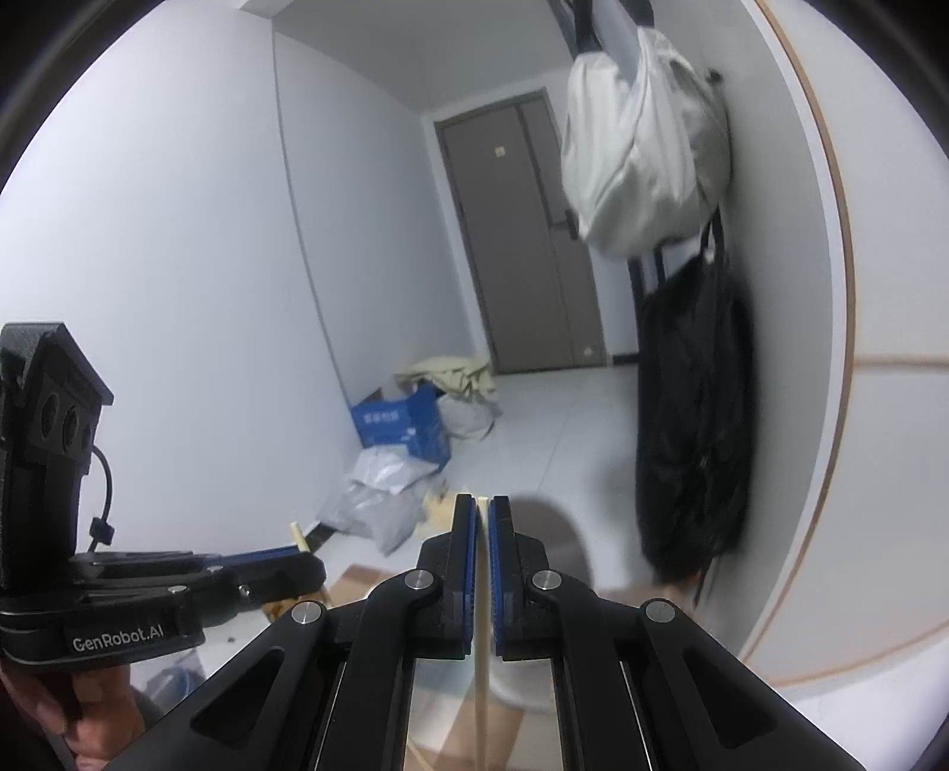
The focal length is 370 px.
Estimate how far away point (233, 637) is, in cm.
71.9
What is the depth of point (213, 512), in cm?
87.3
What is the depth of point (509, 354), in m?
2.716
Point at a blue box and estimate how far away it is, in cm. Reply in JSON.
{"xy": [410, 421], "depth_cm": 141.0}
